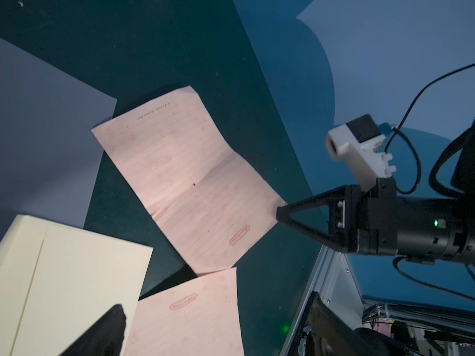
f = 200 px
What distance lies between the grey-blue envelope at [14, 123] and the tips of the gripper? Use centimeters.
20.6cm
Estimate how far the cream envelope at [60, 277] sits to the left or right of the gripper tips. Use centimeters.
13.3cm to the left
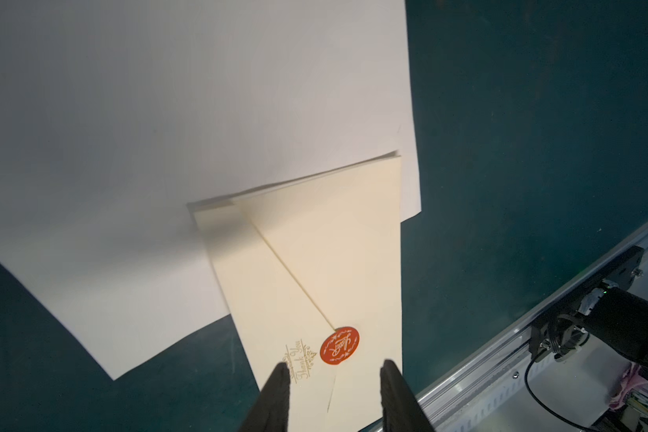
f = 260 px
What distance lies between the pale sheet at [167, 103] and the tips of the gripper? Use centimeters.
11.0cm
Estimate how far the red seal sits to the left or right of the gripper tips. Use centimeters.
0.4cm to the right
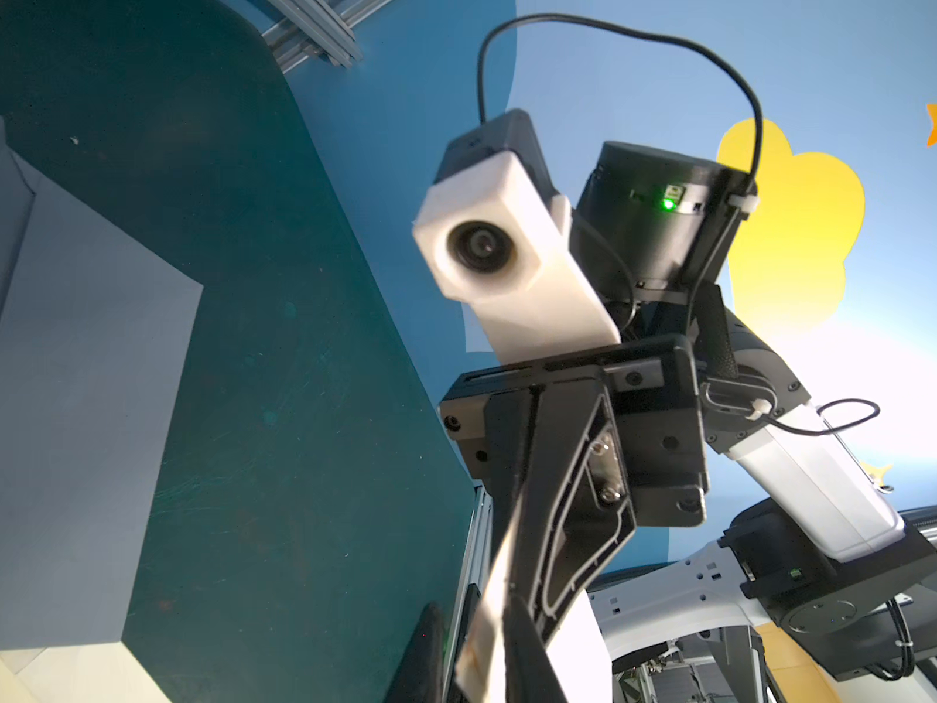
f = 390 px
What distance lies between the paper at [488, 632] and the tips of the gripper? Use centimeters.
0.8cm
